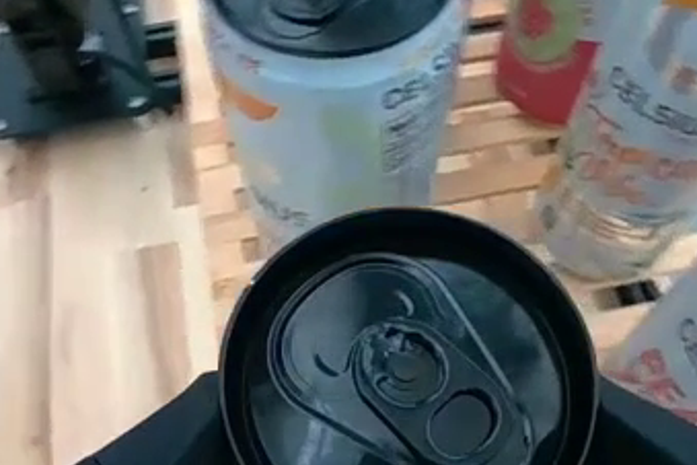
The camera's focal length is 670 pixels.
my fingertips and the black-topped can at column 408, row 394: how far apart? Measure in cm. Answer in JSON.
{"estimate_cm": 1.7}
